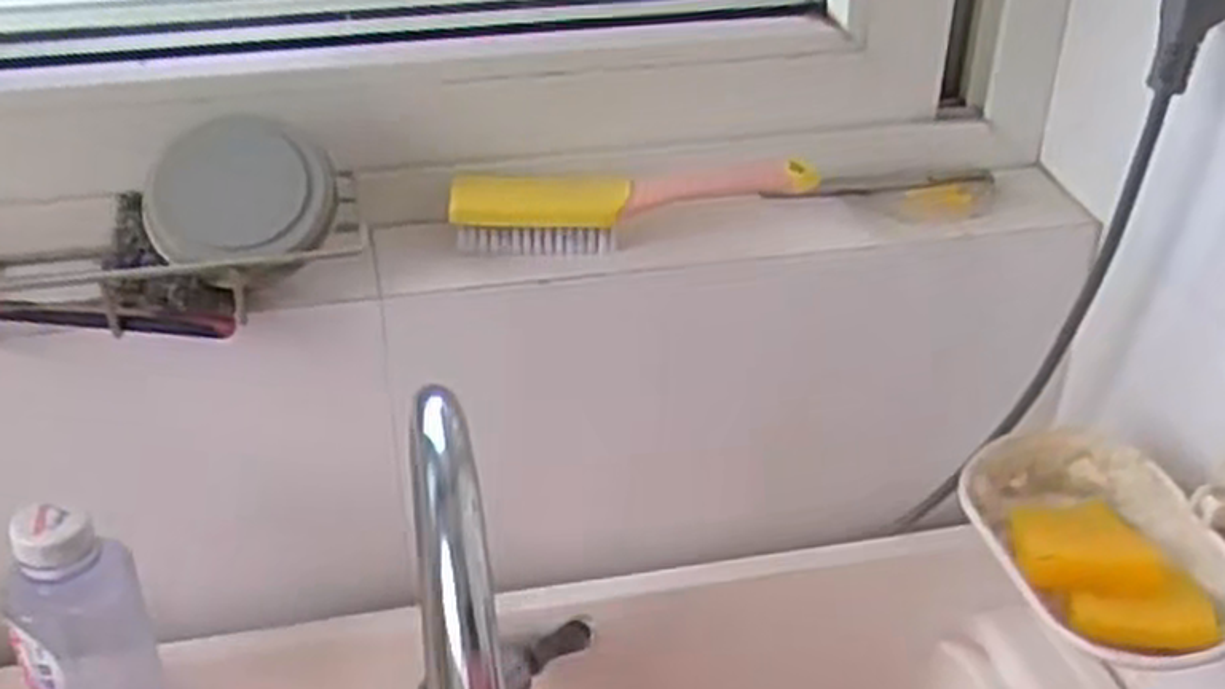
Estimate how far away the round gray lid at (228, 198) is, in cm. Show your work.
Edges: (142, 190), (337, 188)
True span across the view ≈ 8.7 cm
Apparent span = √((337 − 142)² + (190 − 188)²) = 195 px
Focal length ≈ 1220 px
Depth = focal length × true span ÷ apparent span = 1220 × 8.7 ÷ 195 = 54.4 cm
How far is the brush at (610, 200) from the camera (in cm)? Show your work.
Edges: (447, 203), (820, 184)
True span across the view ≈ 18.9 cm
Apparent span = √((820 − 447)² + (203 − 184)²) = 373 px
Depth = focal length × true span ÷ apparent span = 1220 × 18.9 ÷ 373 = 61.8 cm
